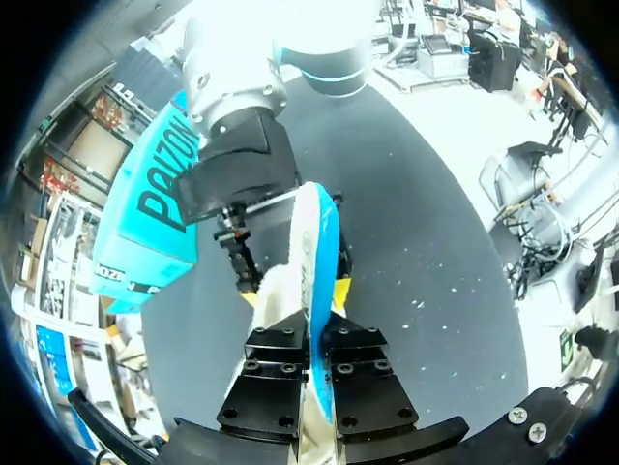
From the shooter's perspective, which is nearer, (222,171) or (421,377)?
(222,171)

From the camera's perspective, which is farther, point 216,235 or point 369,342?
point 216,235

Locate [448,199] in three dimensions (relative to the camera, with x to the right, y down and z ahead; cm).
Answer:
(14.9, -4.4, 19.2)

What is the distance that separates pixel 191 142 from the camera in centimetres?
38.8

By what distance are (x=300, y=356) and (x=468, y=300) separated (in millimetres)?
175

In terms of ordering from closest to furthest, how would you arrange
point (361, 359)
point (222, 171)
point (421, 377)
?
point (361, 359)
point (222, 171)
point (421, 377)

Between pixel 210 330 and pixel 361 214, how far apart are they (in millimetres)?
260

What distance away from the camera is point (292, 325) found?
95 millimetres

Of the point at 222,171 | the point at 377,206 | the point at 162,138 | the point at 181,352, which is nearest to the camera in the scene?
the point at 222,171

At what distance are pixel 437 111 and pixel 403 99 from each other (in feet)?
0.944

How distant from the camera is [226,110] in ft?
0.404

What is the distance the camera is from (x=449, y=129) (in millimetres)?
983

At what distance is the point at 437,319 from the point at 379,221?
0.392 ft

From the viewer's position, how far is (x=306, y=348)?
3.28 inches

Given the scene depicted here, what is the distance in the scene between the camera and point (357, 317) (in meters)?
0.189

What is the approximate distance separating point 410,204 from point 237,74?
0.212 m

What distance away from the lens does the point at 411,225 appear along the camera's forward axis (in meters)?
0.199

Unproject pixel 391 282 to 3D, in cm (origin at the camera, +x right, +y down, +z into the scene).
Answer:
(7.4, 4.3, 18.9)

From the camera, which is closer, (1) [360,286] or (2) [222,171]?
(2) [222,171]

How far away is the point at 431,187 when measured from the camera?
0.667ft

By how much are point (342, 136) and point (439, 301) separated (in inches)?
9.86

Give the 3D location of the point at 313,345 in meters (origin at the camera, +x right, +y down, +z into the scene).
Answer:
(-0.001, 0.053, 0.091)

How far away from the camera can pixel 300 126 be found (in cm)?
31.4
